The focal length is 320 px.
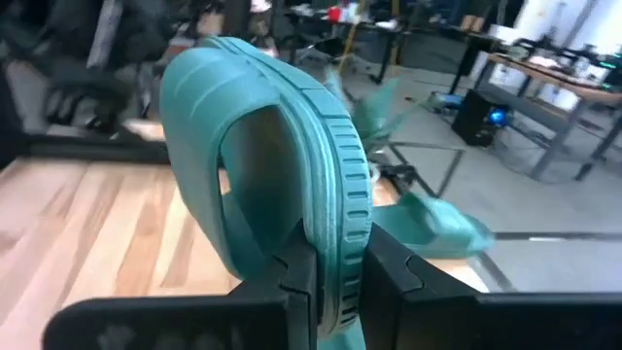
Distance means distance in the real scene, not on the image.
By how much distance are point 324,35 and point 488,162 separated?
9.059 ft

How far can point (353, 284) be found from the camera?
0.279ft

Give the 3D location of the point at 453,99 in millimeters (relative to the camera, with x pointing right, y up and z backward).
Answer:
(1725, 865, -3787)

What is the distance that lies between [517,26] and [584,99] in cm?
125.9

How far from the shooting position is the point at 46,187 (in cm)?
50.7

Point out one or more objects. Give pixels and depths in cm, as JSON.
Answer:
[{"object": "slide", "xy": [272, 175], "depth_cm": 13.8}]

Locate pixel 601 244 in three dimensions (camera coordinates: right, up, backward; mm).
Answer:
(1998, -498, -2155)

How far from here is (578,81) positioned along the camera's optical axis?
272.7cm

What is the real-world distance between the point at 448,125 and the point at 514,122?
0.639 meters

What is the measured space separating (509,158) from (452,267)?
318.0 cm

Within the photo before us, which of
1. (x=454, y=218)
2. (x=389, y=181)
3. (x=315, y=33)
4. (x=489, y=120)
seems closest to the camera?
(x=454, y=218)

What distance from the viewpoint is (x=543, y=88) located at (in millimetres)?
3050

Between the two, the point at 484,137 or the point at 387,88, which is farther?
the point at 484,137

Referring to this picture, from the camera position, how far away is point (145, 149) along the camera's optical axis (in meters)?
0.599

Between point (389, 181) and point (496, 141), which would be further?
point (496, 141)

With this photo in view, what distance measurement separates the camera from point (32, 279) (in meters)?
0.374

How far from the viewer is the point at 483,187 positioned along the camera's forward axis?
253.8cm

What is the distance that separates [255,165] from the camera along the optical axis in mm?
147
